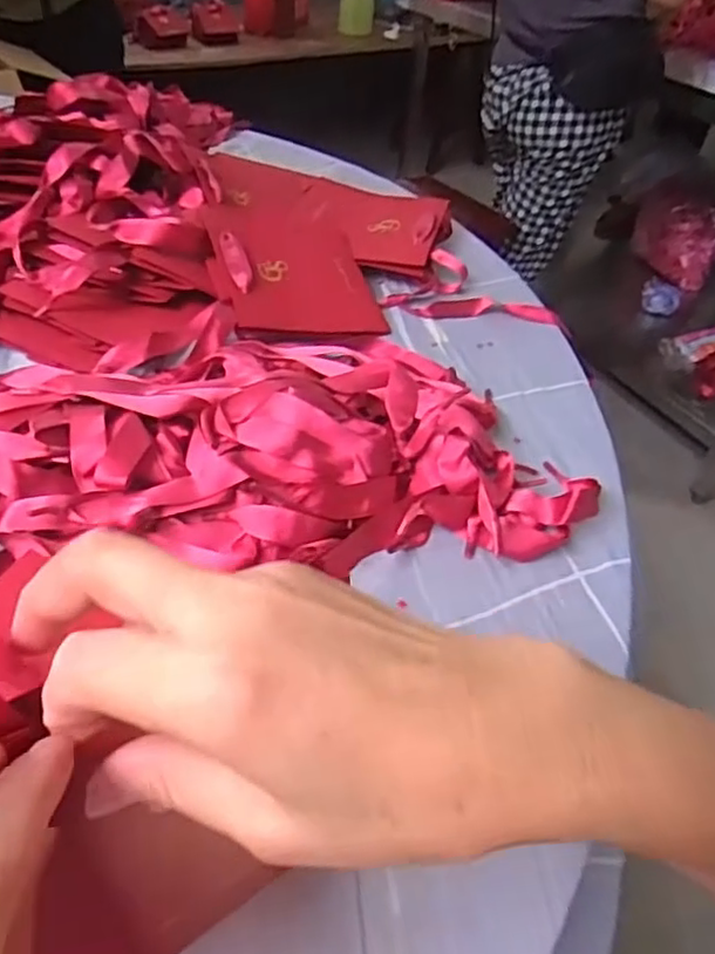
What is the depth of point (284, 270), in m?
0.59
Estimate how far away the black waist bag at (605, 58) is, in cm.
132.8
